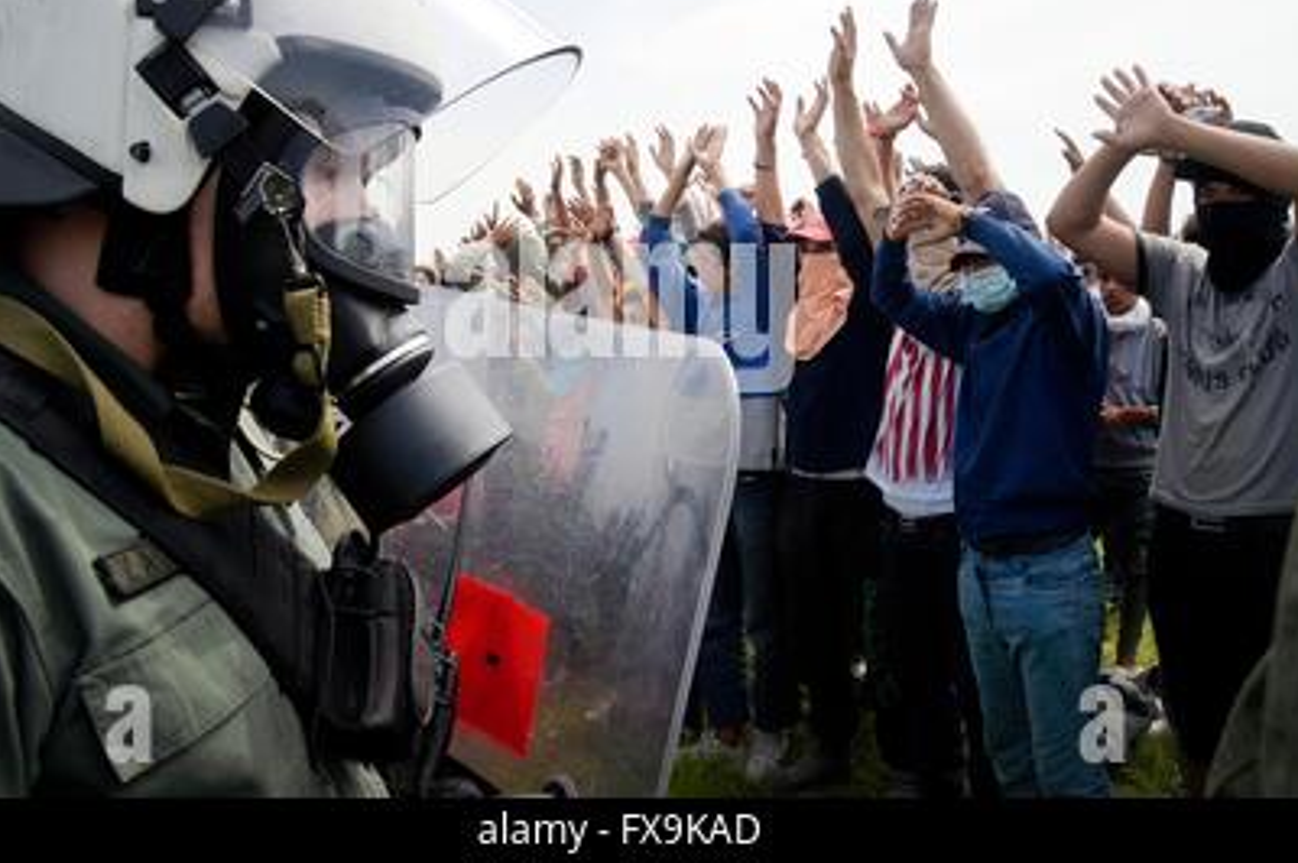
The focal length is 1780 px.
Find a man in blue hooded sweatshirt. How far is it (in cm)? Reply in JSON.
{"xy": [1017, 478], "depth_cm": 391.5}
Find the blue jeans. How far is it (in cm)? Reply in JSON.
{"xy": [1036, 666], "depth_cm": 390.0}
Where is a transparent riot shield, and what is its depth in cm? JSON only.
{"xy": [579, 540], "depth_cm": 268.7}
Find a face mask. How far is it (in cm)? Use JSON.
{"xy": [1241, 241], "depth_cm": 396.0}
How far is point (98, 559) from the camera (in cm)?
223.5
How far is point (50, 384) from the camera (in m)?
2.314
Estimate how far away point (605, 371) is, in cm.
275.8
